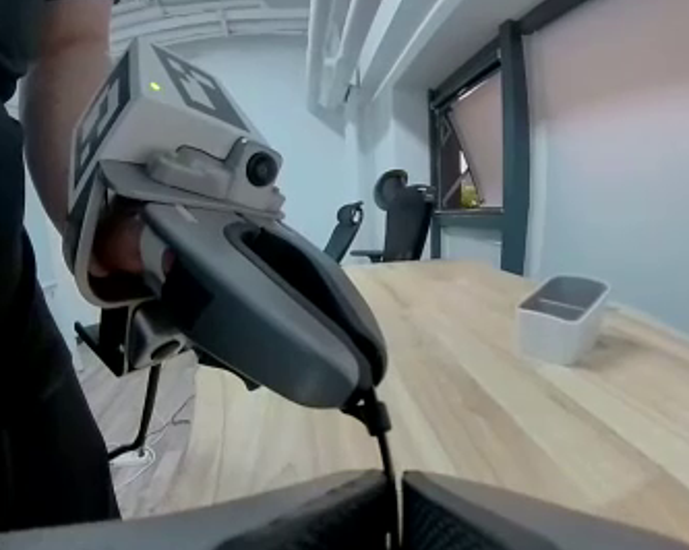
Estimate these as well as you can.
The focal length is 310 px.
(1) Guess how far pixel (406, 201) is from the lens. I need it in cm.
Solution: 132.3 cm
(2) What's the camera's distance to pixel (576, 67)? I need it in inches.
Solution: 36.0 in
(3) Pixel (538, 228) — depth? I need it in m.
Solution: 1.269 m
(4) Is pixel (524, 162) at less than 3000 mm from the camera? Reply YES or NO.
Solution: YES
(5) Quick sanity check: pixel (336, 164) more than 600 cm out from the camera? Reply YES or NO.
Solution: NO
